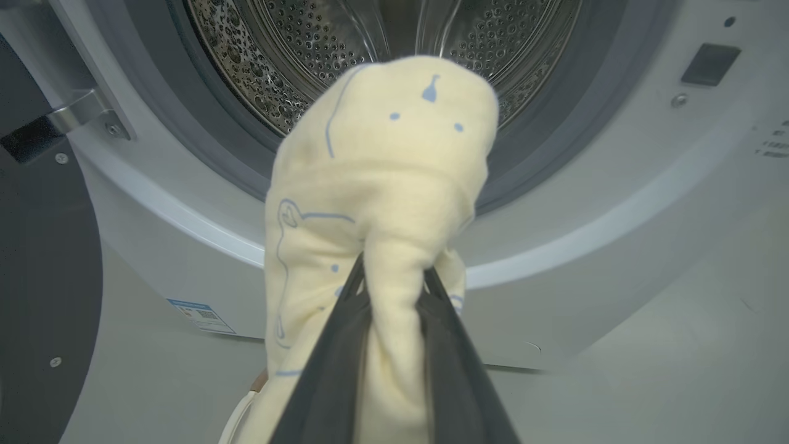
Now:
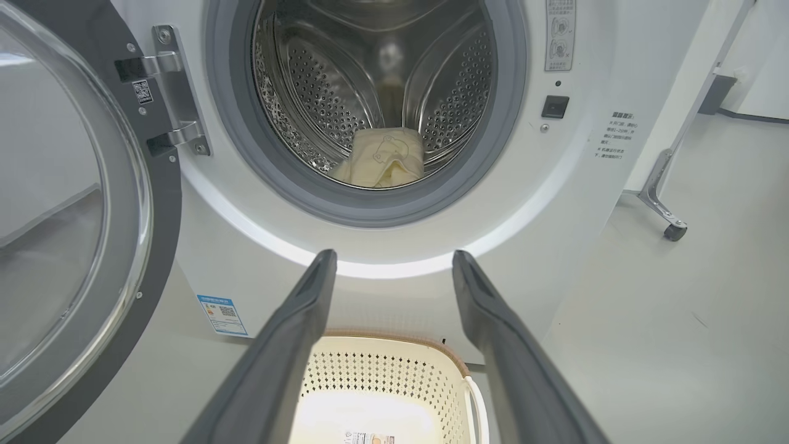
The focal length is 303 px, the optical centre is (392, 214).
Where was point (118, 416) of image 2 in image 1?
[102, 428]
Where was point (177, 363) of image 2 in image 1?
[162, 364]
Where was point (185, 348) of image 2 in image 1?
[170, 345]
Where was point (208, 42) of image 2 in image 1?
out of view
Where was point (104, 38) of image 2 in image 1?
out of view
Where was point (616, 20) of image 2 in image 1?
out of view
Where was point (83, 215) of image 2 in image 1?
out of view
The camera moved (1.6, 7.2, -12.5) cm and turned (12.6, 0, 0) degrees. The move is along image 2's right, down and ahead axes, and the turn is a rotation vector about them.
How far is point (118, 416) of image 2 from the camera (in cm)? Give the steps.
Same point in image 1: (102, 428)
Lens distortion: too large to triangulate
Depth by eye: about 46.6 cm
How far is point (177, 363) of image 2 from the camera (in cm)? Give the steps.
Same point in image 1: (162, 364)
Lens distortion: too large to triangulate
Depth by eye: about 54.7 cm
